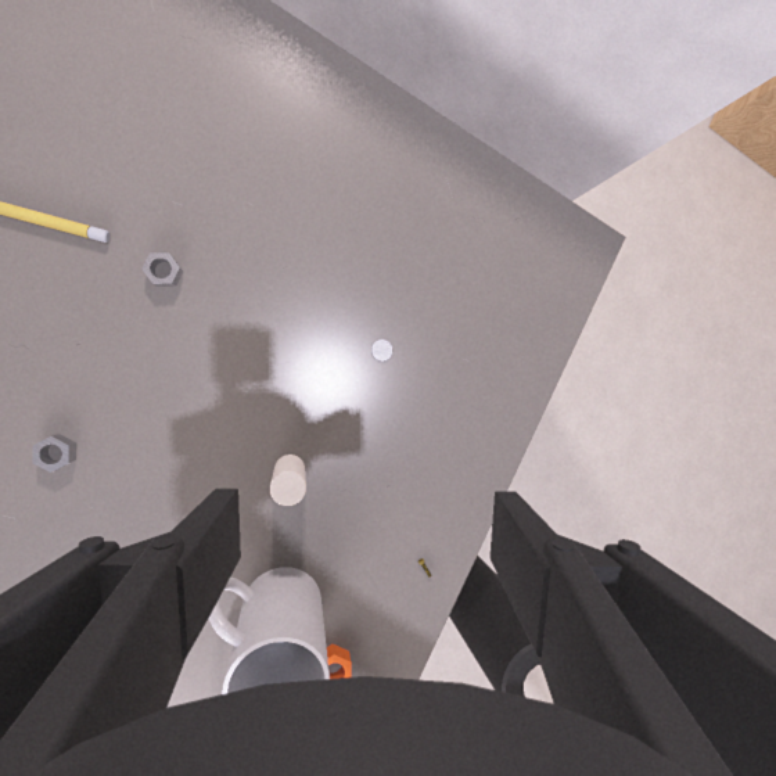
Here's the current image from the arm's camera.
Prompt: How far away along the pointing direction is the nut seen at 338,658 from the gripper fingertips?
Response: 23.3 centimetres

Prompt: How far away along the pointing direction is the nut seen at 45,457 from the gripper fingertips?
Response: 23.2 centimetres

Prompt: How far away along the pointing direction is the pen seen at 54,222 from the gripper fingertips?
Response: 25.9 centimetres

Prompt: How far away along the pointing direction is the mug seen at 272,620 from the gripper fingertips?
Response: 16.7 centimetres

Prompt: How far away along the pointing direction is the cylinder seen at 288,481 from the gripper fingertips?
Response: 20.2 centimetres

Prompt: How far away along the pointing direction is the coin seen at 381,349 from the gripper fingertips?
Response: 29.7 centimetres

